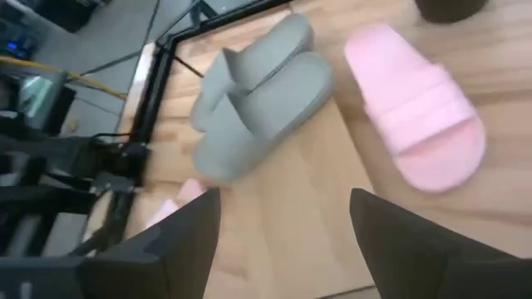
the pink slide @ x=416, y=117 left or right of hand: right
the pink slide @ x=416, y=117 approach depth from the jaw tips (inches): 7.9
